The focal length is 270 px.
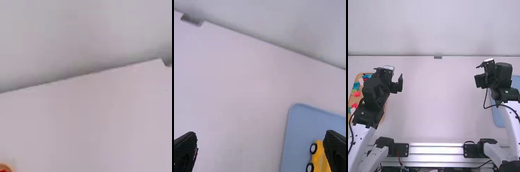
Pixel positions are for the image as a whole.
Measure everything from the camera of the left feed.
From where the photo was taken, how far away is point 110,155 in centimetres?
45.2

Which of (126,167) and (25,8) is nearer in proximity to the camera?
(126,167)

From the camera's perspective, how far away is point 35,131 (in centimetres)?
50.4

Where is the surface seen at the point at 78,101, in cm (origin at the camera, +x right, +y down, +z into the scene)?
(-1.6, 3.0, 54.0)

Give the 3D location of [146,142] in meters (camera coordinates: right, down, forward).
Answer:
(0.101, 0.094, 0.459)

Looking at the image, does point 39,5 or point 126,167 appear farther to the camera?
point 39,5

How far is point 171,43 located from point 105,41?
15.0 cm

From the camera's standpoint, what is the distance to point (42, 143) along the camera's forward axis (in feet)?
1.589

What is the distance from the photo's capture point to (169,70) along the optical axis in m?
0.564

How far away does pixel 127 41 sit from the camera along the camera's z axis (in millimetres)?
574

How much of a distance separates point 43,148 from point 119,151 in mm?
133

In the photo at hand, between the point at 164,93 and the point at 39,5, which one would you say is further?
the point at 164,93

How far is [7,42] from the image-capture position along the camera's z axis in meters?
0.526

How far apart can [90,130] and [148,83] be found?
6.09 inches

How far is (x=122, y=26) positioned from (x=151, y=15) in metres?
0.059

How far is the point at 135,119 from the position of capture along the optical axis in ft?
1.615

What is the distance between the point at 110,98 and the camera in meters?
0.534

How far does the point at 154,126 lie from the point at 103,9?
235mm

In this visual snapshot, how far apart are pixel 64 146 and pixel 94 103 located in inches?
4.23

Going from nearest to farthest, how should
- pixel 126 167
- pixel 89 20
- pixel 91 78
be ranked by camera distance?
pixel 126 167 → pixel 89 20 → pixel 91 78

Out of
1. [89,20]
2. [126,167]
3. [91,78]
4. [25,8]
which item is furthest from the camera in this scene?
[91,78]

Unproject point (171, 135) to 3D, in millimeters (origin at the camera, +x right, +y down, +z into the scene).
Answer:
(143, 83, 461)

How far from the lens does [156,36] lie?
578 millimetres
